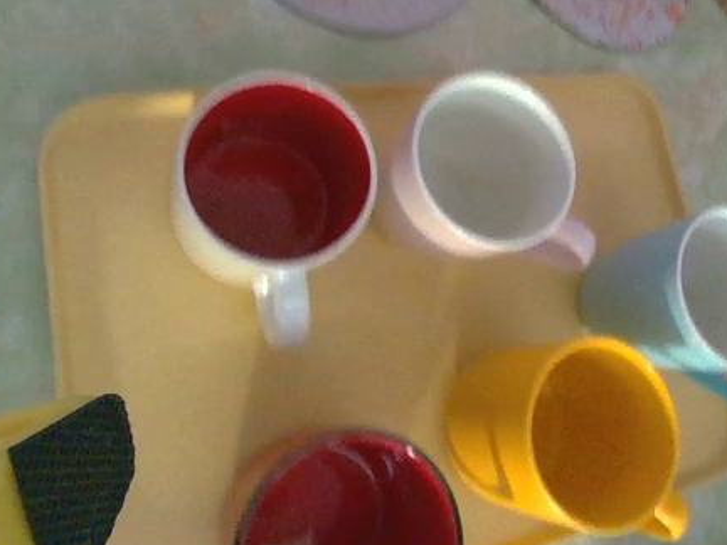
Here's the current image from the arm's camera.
In the camera image, which way should you not move to go from the white cup at (478, 184) toward the blue cup at (702, 293), left or right? Format: JSON
Answer:
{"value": "left"}
To make space for a caption beside the red-lined cup at (276, 155), away from the white cup at (478, 184), should the image be padded on the right or left edge? Format: JSON
Answer:
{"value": "left"}
So that the arms' paths don't cross, which object should the left-hand arm in the image handle, the blue cup at (702, 293) or the red-lined cup at (276, 155)? Format: JSON
Answer:
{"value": "the red-lined cup"}
Where should a robot be, left or right of the tray at (148, 332), to pull it away from the side edge of the picture it's nearest? Format: JSON
Answer:
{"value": "right"}
